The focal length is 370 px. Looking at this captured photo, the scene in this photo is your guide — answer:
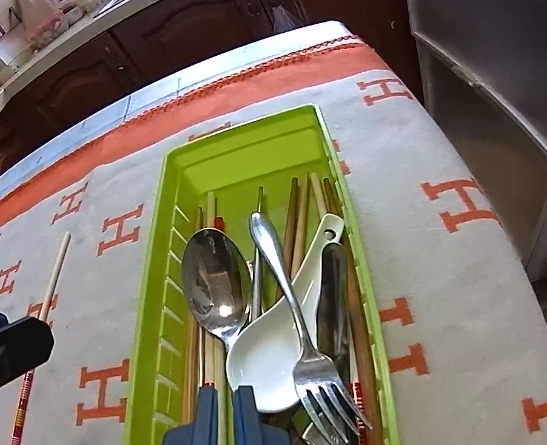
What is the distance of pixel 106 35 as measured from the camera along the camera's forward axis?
79.4cm

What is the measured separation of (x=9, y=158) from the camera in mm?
779

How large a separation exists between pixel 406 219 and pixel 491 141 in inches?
26.57

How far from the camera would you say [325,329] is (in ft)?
0.533

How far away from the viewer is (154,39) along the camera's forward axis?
837 mm

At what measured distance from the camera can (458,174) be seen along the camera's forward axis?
0.768 ft

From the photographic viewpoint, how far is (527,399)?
0.435 feet

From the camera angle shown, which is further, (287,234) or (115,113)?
(115,113)

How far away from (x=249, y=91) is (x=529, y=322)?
0.341 m

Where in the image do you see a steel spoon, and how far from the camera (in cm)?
(215, 277), 20.3 cm

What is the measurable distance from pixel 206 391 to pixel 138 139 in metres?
0.364

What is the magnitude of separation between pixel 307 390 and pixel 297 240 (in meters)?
0.104

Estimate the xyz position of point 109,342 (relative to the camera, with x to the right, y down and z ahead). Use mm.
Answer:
(-114, 81, 231)

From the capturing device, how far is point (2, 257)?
0.371 metres

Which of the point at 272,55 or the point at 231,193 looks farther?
the point at 272,55

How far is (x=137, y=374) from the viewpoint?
0.156m

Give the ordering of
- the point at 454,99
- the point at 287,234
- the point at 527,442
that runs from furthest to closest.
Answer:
the point at 454,99 → the point at 287,234 → the point at 527,442

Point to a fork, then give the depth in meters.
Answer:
[313, 360], 0.154 meters

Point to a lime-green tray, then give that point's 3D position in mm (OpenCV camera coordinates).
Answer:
[239, 130], at (-23, -67, 264)

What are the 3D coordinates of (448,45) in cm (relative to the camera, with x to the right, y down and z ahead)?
(40.3, -41.8, 71.3)

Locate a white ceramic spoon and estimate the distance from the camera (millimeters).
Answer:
[264,360], 165 millimeters
